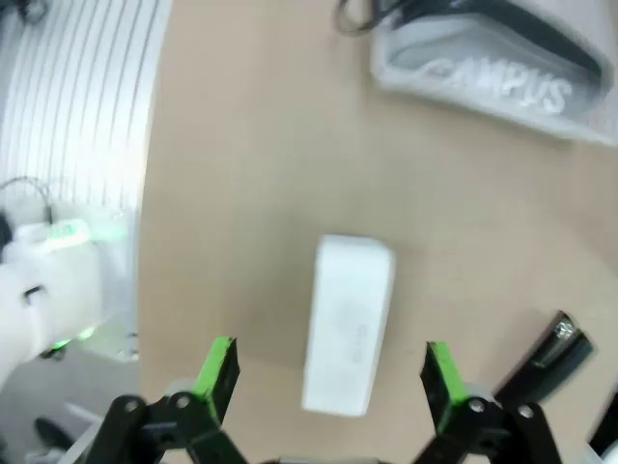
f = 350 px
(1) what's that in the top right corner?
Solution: a see-through case with "campus" on it
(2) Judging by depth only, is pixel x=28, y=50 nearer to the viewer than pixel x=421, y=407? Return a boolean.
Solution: False
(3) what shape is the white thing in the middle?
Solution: a long rectangle
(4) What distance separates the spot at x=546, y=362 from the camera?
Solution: 0.27 m
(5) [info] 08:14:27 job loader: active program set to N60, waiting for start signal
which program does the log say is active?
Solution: the active program is N60.
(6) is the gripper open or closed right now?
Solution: it's open
